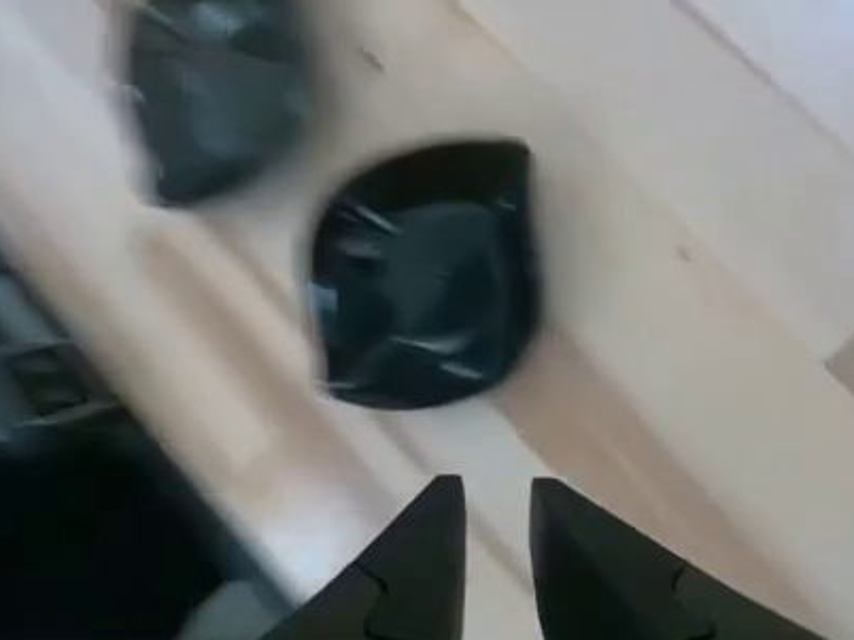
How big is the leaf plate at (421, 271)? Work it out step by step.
Actual size ≈ 9.2 cm
Edges: (414, 152), (433, 407)
Size in the image = √((433 − 414)² + (407 − 152)²) = 256 px
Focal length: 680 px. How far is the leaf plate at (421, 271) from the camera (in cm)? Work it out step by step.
Distance from the camera = focal length × actual size ÷ size in the image = 680 × 9.2 ÷ 256 = 24.4 cm
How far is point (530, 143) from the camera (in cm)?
23.6
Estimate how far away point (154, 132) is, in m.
0.28
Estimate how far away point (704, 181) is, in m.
0.21
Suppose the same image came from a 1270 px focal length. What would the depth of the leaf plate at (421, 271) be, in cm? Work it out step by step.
Distance from the camera = focal length × actual size ÷ size in the image = 1270 × 9.2 ÷ 256 = 45.6 cm
